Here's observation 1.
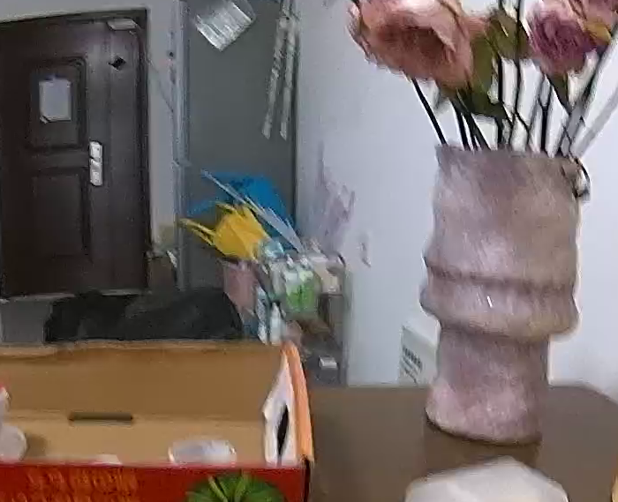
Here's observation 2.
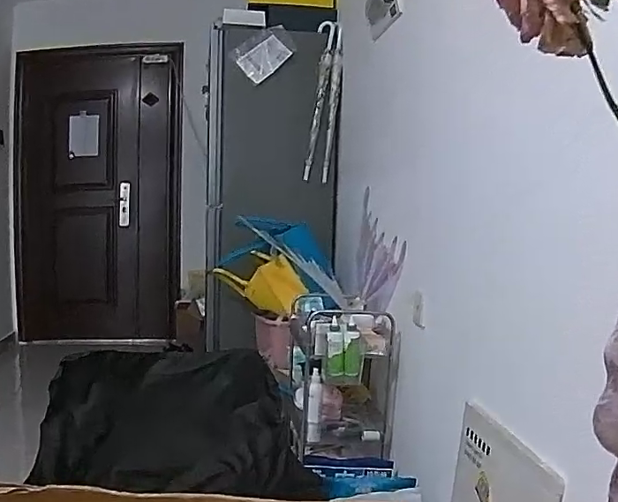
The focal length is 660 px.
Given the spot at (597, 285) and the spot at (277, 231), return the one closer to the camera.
The spot at (597, 285).
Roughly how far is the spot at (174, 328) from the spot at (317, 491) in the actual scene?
About 3.68 m.
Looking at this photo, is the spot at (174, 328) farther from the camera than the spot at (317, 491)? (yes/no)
Yes.
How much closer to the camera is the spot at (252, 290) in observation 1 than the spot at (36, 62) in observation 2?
1.97 m.
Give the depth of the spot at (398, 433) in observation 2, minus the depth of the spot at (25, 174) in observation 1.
-2.75 m.
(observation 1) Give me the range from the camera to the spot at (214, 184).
About 2.85 m.
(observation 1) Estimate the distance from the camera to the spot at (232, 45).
About 3.04 m.
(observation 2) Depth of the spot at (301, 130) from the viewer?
About 2.92 m.
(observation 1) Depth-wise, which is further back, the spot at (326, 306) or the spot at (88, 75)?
The spot at (88, 75).
